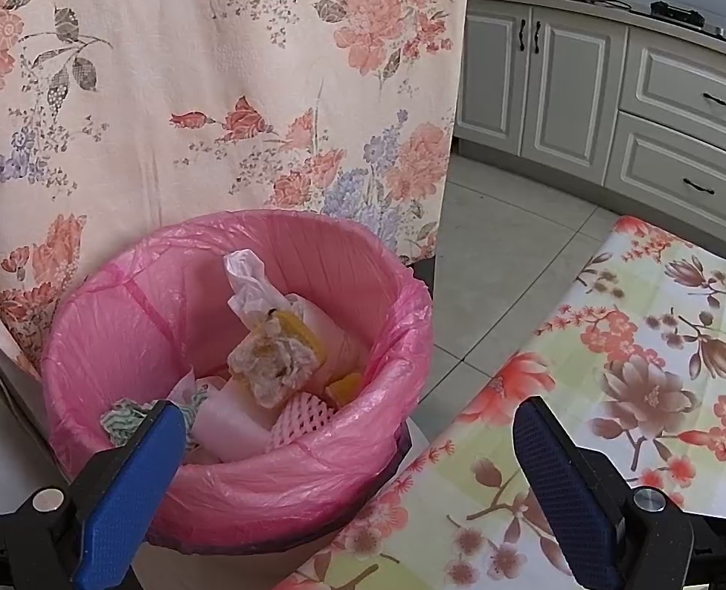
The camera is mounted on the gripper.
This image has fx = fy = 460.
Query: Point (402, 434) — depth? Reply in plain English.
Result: Point (402, 434) sits 30.0 cm from the camera.
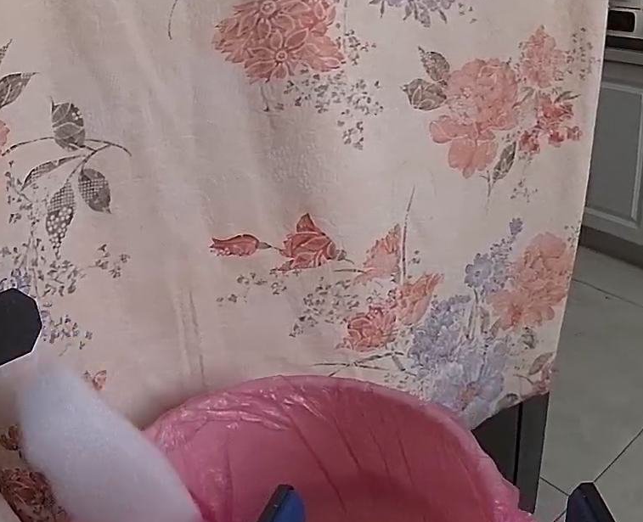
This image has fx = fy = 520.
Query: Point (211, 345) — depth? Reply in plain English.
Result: Point (211, 345) sits 38.0 cm from the camera.
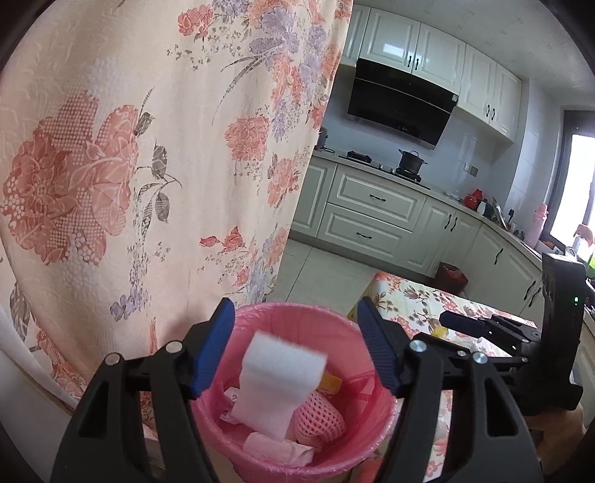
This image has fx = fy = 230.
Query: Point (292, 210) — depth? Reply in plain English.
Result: Point (292, 210) sits 64.8 cm from the camera.
